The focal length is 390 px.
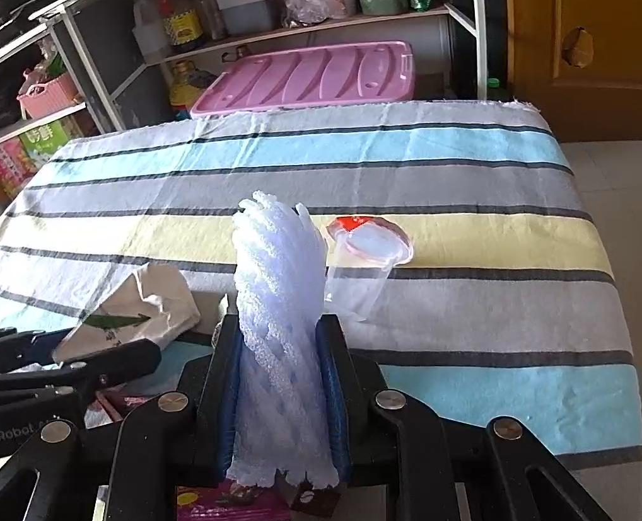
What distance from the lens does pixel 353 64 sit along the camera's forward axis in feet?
2.856

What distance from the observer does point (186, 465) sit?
0.211 feet

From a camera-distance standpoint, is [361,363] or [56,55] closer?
[361,363]

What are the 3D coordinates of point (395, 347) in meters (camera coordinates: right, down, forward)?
(0.037, 0.043, 0.185)

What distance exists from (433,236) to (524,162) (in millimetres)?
106

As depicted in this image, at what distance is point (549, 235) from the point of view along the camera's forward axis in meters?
0.209

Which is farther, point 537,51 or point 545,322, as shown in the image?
point 537,51

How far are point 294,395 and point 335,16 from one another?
1.138 meters

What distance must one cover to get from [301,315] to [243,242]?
0.040 metres

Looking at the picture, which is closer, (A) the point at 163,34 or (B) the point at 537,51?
(B) the point at 537,51

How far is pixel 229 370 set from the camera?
89 mm

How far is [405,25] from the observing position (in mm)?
1014

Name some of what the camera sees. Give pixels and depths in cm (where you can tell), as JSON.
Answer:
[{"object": "white foam fruit net", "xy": [275, 312]}, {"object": "clear plastic cup", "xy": [364, 262]}, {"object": "pink lid", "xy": [311, 78], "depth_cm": 85.6}]

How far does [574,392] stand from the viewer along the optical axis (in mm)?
148

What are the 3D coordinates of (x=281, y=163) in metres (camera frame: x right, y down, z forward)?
(-0.031, -0.078, 0.305)

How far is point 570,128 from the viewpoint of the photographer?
3.246 ft

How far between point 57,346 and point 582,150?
1.341m

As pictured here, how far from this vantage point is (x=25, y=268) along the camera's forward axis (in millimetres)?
279
